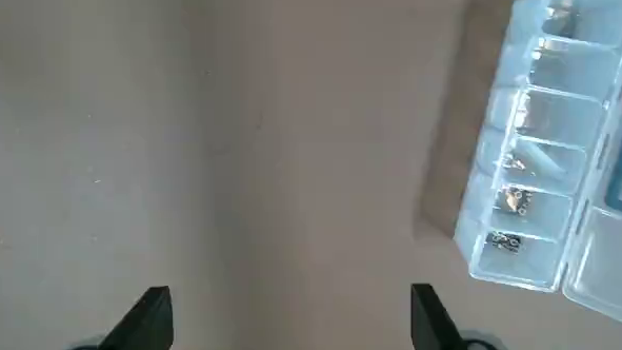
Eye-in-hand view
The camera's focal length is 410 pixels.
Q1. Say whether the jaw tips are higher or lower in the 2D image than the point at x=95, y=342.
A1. In the 2D image, the jaw tips appear higher than the point at x=95, y=342.

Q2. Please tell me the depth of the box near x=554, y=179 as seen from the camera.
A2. Roughly 46.6 cm from the viewpoint.

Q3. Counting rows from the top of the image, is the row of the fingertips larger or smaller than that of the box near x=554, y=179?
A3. The row number is larger for the fingertips.

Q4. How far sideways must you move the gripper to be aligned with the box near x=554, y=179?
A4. Maybe 28.0 cm to the right.

